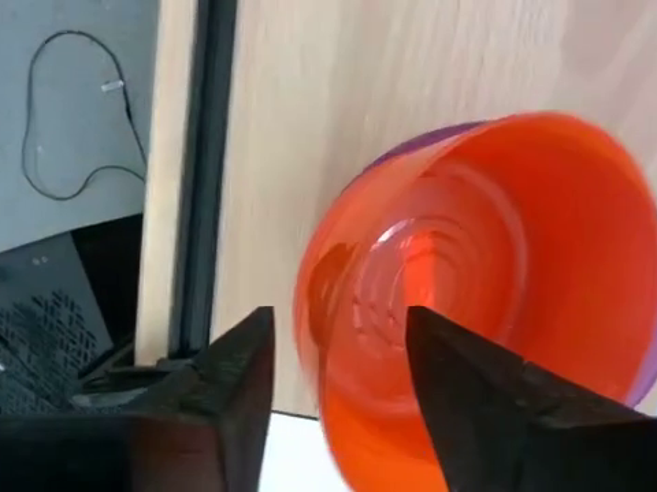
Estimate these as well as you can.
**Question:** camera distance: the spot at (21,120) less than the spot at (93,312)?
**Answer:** No

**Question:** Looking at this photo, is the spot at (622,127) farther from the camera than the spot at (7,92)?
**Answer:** No

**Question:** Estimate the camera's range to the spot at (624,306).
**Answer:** Approximately 13.8 centimeters

